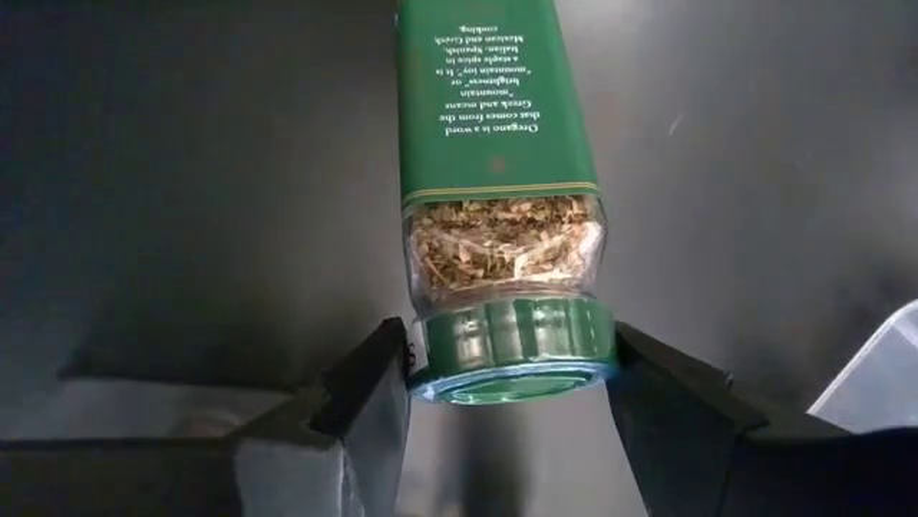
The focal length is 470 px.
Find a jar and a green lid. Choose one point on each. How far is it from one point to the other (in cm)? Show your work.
Jar: pixel (502, 206), depth ≈ 9.3 cm
Green lid: pixel (518, 349), depth ≈ 8.3 cm
Offset across the image ≈ 2.7 cm
Depth offset = 9.3 - 8.3 = 1.0 cm
Total distance = √(offset across the image² + depth offset²) = √(2.7² + 1.0²) = 2.9 cm
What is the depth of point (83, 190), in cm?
18.7
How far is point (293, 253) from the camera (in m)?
0.206
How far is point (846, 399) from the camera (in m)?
0.249
